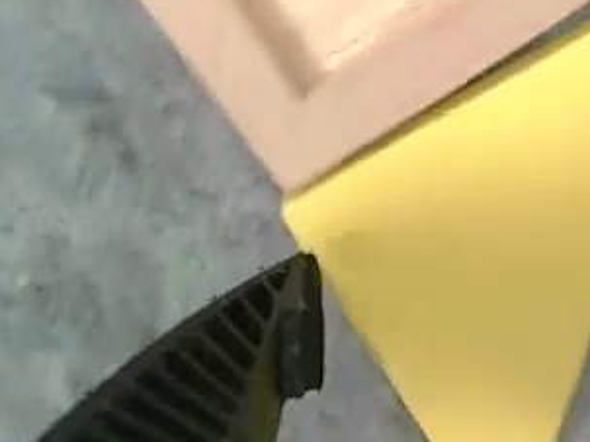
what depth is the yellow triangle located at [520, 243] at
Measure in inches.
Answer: 5.1 inches.
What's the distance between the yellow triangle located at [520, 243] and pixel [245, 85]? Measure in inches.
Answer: 1.9 inches.
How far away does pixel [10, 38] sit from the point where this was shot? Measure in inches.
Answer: 5.3 inches.
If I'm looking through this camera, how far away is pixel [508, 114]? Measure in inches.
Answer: 4.9 inches.
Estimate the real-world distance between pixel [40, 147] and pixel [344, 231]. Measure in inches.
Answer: 1.9 inches.
